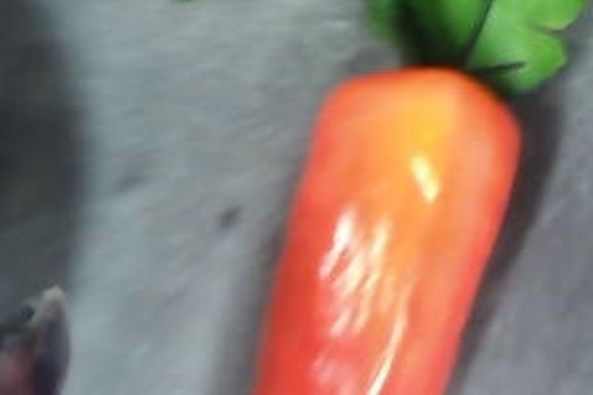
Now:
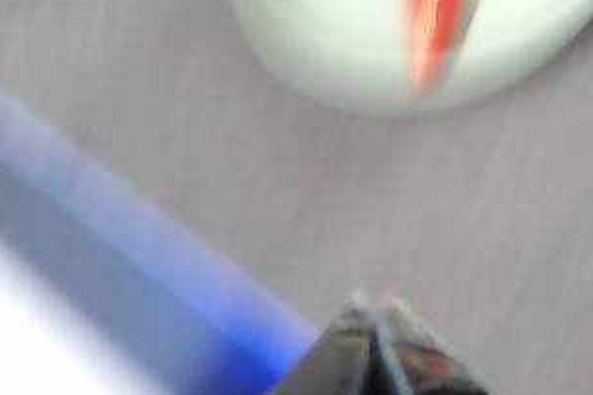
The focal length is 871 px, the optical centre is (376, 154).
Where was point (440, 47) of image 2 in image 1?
out of view
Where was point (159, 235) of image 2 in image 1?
out of view
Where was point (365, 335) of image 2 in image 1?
on the gripper
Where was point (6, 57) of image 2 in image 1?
out of view
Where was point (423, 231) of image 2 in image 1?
out of view
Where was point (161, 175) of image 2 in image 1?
out of view
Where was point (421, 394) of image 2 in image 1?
on the gripper
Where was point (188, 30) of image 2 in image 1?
out of view
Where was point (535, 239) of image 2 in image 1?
out of view
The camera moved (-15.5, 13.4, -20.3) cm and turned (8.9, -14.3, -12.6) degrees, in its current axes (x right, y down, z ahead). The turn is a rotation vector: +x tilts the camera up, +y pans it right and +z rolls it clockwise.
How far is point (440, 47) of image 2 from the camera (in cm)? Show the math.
Match in image 1: out of view, so can't triangulate
Depth by eye: about 39.0 cm
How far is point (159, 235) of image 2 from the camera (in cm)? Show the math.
Match in image 1: out of view, so can't triangulate
Depth by eye: about 40.6 cm
